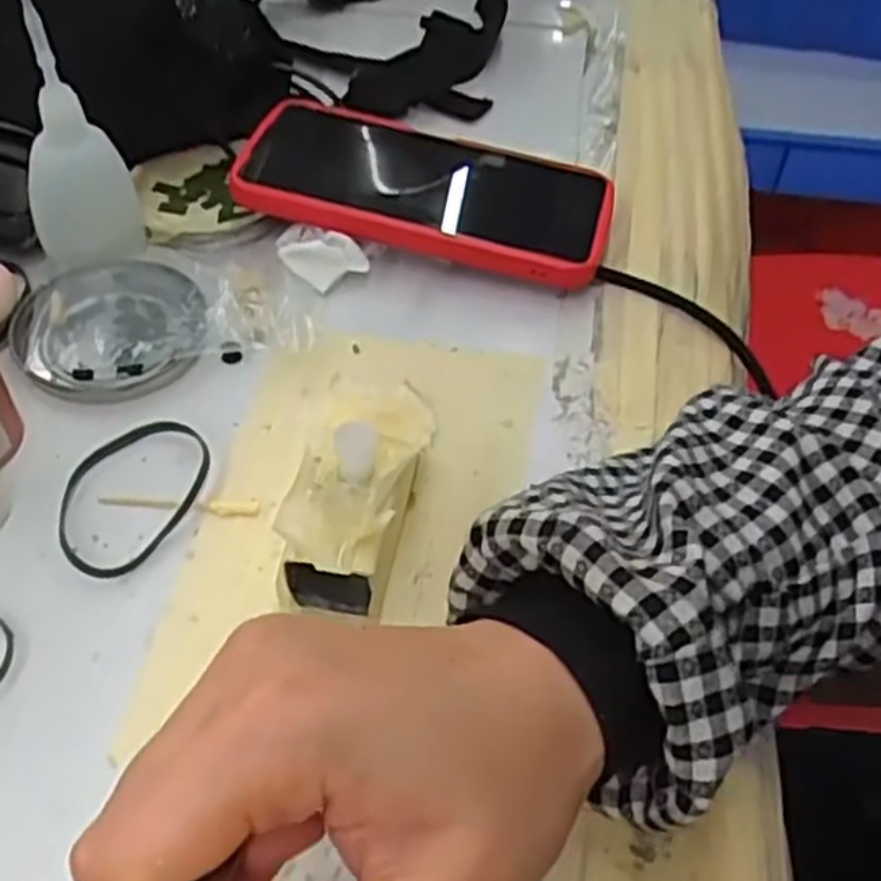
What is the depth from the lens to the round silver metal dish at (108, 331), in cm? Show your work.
Edges: (8, 331), (207, 331)
Physical size parallel to the image plane ≈ 8.3 cm
Apparent size = 207 - 8 = 199 px
Focal length ≈ 960 px
Distance = focal length · physical size / apparent size = 960 · 8.3 / 199 = 40.0 cm
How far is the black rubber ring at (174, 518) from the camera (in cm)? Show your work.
Edges: (190, 426), (68, 562)
Physical size parallel to the image plane ≈ 6.7 cm
Apparent size = √((190 - 68)² + (562 - 426)²) = 183 px
Distance = focal length · physical size / apparent size = 960 · 6.7 / 183 = 35.1 cm
